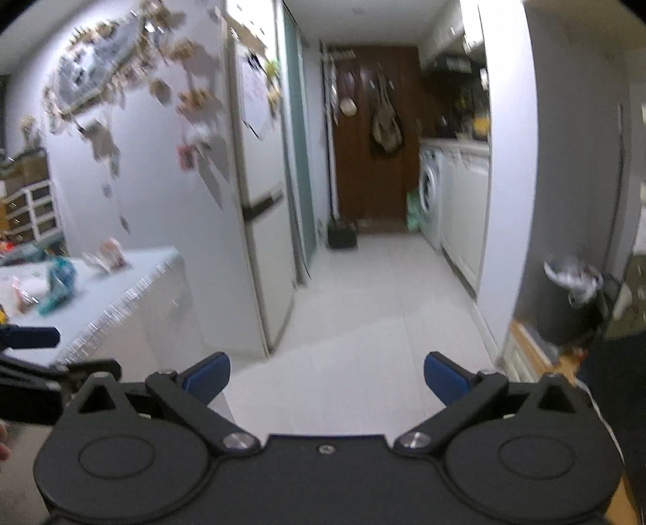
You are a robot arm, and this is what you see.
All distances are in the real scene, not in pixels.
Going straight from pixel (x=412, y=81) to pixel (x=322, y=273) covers 2.20 m.
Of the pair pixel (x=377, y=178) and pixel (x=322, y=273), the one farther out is pixel (x=377, y=178).
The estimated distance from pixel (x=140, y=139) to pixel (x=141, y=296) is 0.93 m.
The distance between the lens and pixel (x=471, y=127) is 2.38 m.
